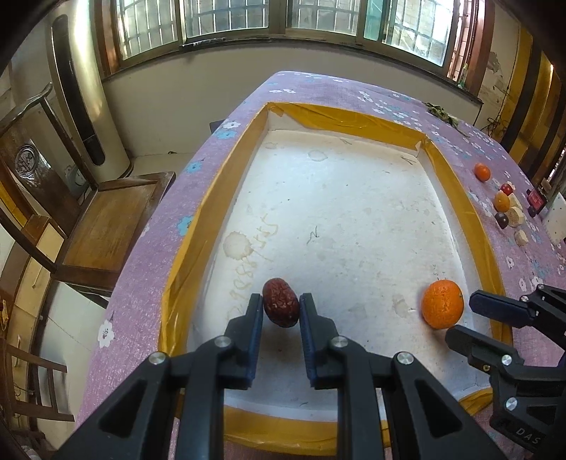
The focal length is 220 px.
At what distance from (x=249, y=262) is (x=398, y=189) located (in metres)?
0.178

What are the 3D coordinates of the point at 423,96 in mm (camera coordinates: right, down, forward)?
(880, -904, 881)

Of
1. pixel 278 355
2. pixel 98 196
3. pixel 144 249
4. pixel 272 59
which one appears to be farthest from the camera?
pixel 272 59

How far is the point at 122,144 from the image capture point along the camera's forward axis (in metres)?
1.422

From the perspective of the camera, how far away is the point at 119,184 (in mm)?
627

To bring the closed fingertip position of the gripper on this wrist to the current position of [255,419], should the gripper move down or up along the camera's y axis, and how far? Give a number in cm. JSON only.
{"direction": "down", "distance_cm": 5.4}

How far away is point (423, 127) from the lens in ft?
1.130

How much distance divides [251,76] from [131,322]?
1.380m

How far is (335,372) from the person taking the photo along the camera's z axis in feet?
0.218

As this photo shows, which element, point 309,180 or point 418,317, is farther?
point 309,180

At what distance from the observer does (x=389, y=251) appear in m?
0.163

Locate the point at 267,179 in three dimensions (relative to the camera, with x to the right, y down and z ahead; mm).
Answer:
(-12, -62, 206)

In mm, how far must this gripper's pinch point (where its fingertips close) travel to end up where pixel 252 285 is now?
24

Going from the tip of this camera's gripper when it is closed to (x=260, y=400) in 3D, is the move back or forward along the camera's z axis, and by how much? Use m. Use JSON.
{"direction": "back", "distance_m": 0.029}

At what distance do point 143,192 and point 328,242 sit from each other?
2.192 ft

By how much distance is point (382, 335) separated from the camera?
0.124 meters

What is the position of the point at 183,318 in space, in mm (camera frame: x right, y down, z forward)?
(-53, 41, 106)

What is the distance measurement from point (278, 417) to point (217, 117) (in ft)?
5.152

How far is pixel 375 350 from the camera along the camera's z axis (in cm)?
11.9

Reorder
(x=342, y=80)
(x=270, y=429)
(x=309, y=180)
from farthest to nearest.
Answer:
(x=342, y=80)
(x=309, y=180)
(x=270, y=429)

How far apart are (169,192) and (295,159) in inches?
5.42

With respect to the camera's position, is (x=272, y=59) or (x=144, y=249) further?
(x=272, y=59)

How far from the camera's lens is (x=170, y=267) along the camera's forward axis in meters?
0.145

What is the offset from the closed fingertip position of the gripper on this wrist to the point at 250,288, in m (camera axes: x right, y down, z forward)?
(-0.020, -0.005, 0.013)

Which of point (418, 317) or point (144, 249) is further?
point (144, 249)

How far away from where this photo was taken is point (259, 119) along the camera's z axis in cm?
22.2

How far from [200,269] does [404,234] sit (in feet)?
0.560
